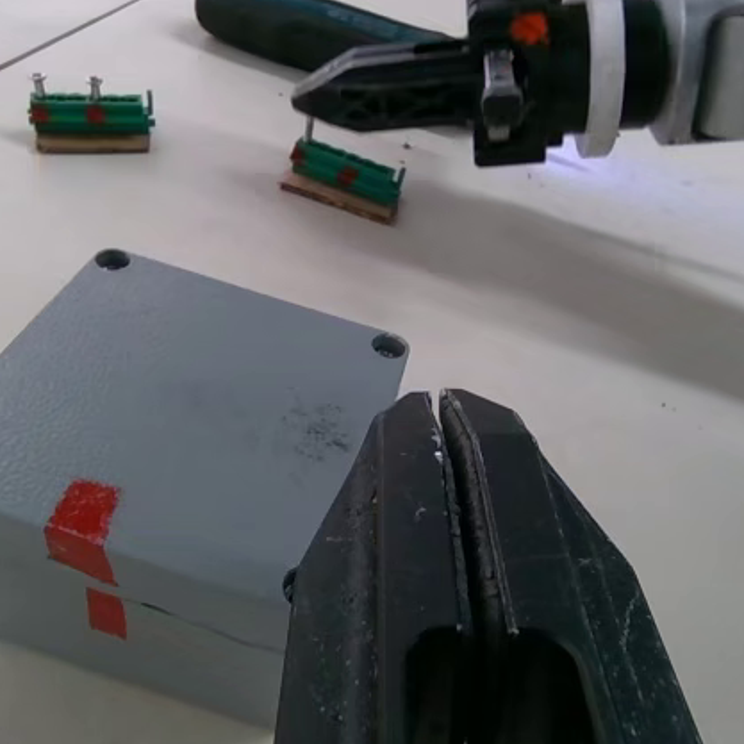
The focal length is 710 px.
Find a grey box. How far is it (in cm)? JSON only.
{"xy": [116, 500], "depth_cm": 12.0}
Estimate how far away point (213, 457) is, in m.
0.130
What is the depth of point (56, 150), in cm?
28.1
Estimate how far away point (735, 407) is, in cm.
25.9
